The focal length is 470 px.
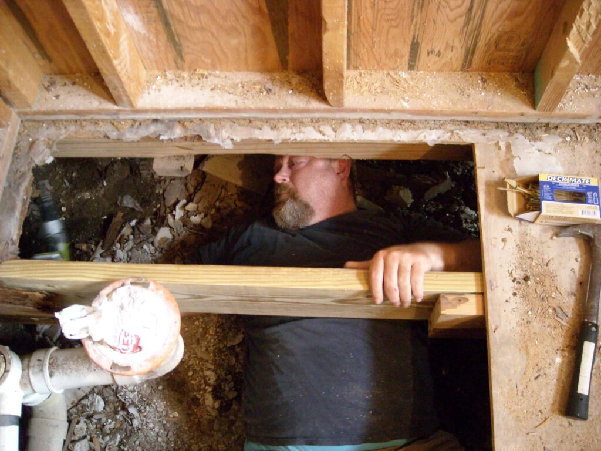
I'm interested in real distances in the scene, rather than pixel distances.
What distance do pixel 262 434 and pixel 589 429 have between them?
912mm

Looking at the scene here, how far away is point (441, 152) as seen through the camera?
1435 mm

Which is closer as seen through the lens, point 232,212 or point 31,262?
point 31,262

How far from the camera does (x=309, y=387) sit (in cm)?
148

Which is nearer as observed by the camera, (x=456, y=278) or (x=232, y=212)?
(x=456, y=278)

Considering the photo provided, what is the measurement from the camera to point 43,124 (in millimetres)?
1408

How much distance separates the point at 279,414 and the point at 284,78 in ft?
3.34

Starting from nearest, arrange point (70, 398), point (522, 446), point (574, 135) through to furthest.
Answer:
point (522, 446) < point (574, 135) < point (70, 398)

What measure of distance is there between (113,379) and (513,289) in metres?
1.16

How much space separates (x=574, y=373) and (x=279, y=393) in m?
0.83

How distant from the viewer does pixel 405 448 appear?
1.44 meters

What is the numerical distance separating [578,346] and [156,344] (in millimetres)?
974

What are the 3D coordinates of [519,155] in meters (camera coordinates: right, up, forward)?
(0.59, 0.19, 1.26)

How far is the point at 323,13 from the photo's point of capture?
1028 millimetres

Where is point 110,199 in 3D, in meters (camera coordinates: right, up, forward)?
(-0.82, 0.11, 2.04)

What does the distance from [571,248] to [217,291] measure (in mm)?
907

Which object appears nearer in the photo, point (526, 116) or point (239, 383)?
point (526, 116)

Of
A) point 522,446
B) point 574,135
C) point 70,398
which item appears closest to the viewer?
point 522,446

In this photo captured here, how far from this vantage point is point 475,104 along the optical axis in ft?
4.12

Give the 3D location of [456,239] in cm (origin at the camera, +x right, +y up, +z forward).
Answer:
(53, -5, 159)

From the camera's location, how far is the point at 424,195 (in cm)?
212

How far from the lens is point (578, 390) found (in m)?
1.08

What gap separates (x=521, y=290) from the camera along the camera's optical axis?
1.17m
